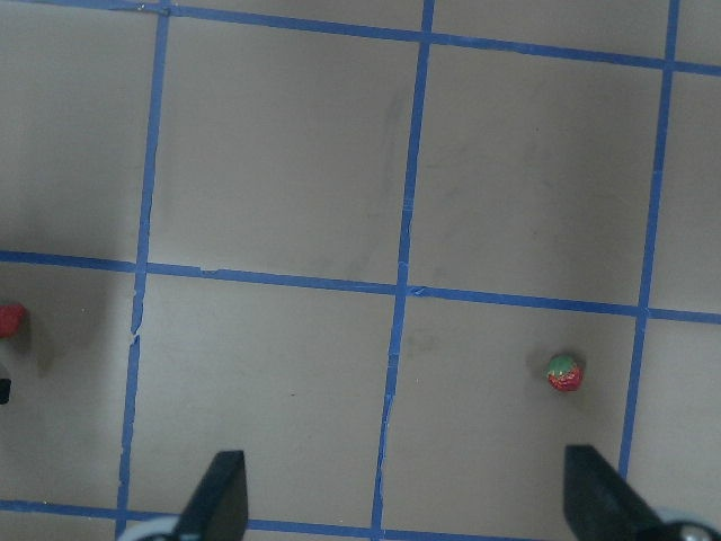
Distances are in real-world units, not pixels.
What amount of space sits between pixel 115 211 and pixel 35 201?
0.07 meters

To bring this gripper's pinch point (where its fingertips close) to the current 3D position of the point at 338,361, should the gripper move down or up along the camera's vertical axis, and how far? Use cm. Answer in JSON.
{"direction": "down", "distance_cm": 2.6}

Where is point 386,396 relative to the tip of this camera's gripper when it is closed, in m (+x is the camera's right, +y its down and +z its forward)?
(0.012, 0.060, 0.339)

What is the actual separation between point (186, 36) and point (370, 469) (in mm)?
438

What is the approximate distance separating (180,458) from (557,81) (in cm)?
50.2

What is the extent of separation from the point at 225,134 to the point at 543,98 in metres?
0.30

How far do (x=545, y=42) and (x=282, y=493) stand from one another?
1.620ft

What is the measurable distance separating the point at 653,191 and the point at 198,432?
1.608 ft

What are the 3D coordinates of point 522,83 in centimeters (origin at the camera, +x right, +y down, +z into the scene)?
(15.0, -17.7, 49.0)

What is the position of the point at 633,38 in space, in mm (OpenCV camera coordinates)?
(256, -220, 492)

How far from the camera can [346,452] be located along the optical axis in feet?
1.64

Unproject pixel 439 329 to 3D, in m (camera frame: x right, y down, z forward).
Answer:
(0.074, 0.055, 0.498)

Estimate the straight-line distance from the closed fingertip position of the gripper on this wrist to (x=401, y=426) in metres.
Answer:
0.35

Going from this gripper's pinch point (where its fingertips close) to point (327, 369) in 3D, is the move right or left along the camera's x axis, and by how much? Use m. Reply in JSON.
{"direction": "left", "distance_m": 0.045}

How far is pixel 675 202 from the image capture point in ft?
1.64

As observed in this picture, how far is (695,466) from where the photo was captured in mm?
514

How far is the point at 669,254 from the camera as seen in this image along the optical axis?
503 mm

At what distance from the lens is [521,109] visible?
19.33 inches

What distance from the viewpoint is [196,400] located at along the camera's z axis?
492 mm

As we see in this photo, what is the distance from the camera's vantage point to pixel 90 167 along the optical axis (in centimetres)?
47.8

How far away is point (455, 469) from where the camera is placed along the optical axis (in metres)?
0.51

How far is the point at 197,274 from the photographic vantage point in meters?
0.49
